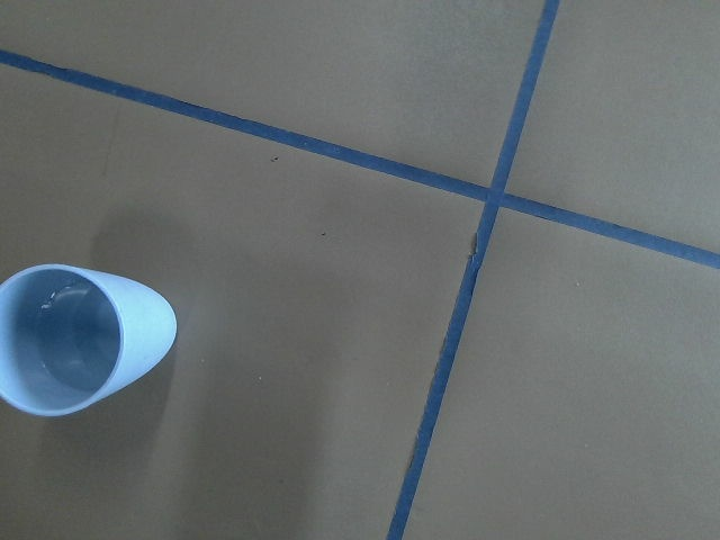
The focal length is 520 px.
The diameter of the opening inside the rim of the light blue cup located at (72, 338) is 7 centimeters.
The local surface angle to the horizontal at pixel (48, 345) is 85 degrees.
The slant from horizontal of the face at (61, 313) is 85 degrees.
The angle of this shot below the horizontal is 87 degrees.
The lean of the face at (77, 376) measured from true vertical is 3 degrees.
